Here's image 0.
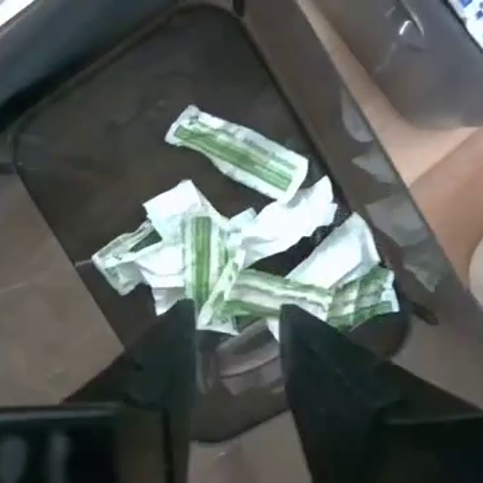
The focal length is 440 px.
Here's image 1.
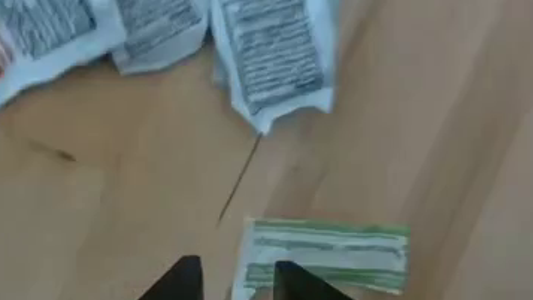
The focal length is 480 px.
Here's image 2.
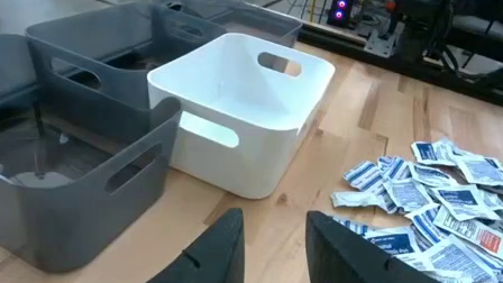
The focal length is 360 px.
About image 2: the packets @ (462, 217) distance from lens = 34.4cm.
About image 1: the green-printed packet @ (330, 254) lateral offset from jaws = Right: 3.2cm.
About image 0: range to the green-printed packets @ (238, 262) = 17.7cm.
